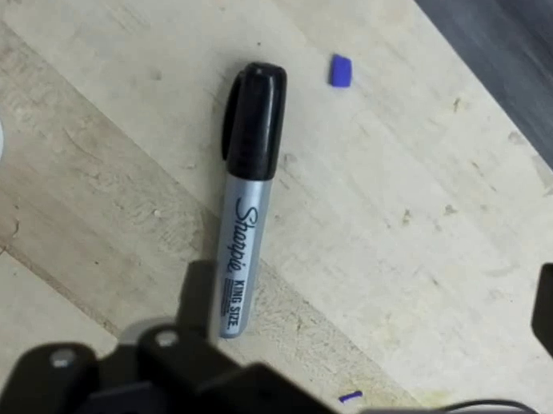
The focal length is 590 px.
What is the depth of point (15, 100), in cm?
27.3
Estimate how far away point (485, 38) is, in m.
1.16
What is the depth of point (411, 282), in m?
0.31
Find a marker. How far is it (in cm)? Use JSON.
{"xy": [253, 119], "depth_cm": 25.6}
